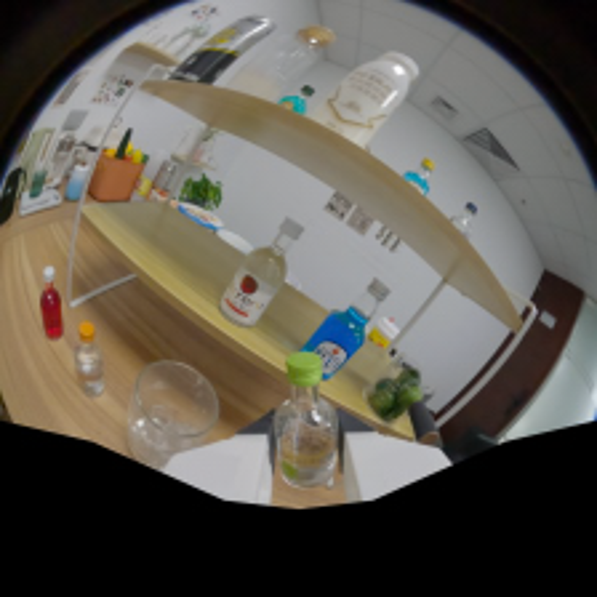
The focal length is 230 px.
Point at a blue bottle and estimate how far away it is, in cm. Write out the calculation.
Location: (339, 334)
Opposite edges: (330, 312), (363, 340)
Apparent size = sqrt((363 - 330)^2 + (340 - 312)^2) = 43 px
Real size: about 3.6 cm
Distance from the camera = focal length * real size / apparent size = 230 * 3.6 / 43 = 19.3 cm
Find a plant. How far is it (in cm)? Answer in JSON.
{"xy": [203, 193], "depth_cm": 121.4}
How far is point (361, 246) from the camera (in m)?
1.905
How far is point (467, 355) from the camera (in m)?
2.115
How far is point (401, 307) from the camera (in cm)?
203.9
